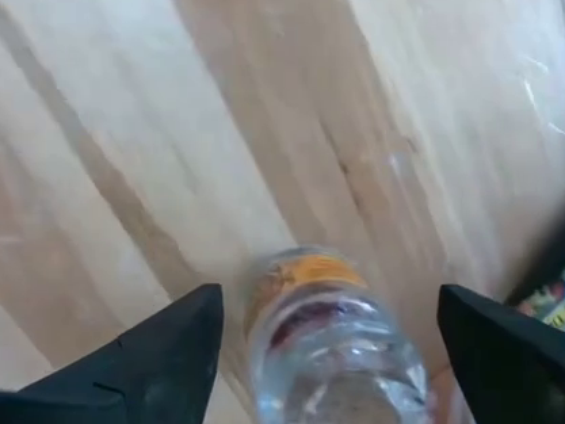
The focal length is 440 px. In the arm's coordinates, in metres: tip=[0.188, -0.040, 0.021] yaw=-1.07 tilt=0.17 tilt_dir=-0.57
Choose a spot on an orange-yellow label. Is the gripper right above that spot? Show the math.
Orange-yellow label: pixel (316, 267)
Going straight down, the gripper lands at: (335, 302)
Gap right in the picture ~ -0.001 m
Gap up in the picture ~ 0.000 m
Picture right, in the arm's axes = (cos(yaw), sin(yaw)) = (cos(-1.07), sin(-1.07)) = (0.480, -0.877)
Picture up, in the arm's axes = (-sin(yaw), cos(yaw)) = (0.877, 0.480)
Move = gap right * picture right + gap up * picture up = -0.001 * (0.480, -0.877) + 0.000 * (0.877, 0.480) = (0.000, 0.001) m
Goal = tip + move = (0.188, -0.040) + (0.000, 0.001) = (0.188, -0.039) m
Distance to move = sqrt(0.000**2 + 0.001**2) = 0.001 m
Lined up (within 0.02 m)? 0.001 < 0.02, so yes
